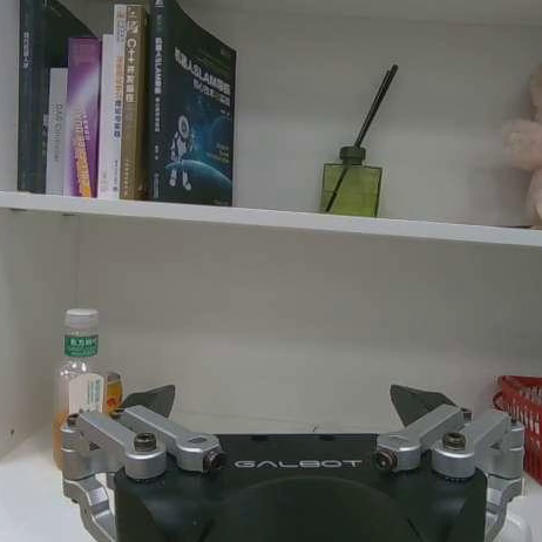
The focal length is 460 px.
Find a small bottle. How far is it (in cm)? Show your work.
Pixel: (358, 192)
Endpoints: (322, 178), (379, 183)
Span in pixels = √((379 - 322)² + (183 - 178)²) = 57 px
Actual span ≈ 8.7 cm
Distance = focal length × actual span / span in pixels = 460 × 8.7 / 57 = 70.2 cm
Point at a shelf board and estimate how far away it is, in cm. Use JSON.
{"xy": [4, 200], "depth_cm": 53.5}
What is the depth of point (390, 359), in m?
0.77
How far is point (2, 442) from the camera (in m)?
0.60
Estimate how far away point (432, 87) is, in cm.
71.9
